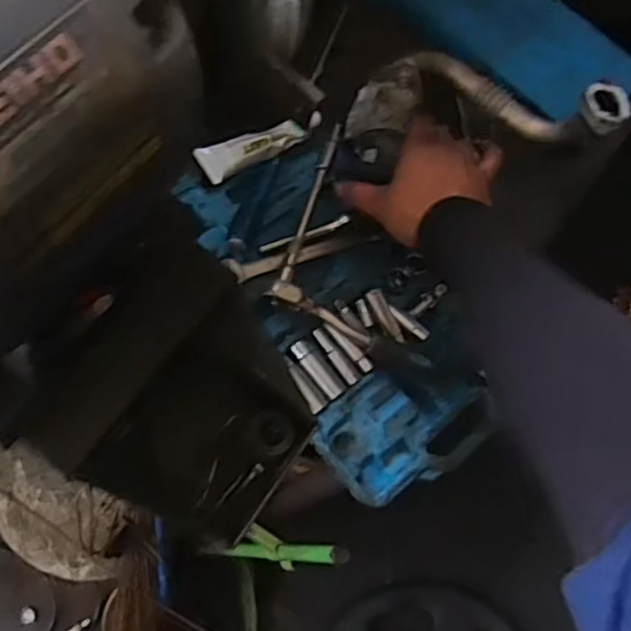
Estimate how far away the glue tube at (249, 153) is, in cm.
69.3
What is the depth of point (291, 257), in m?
0.66
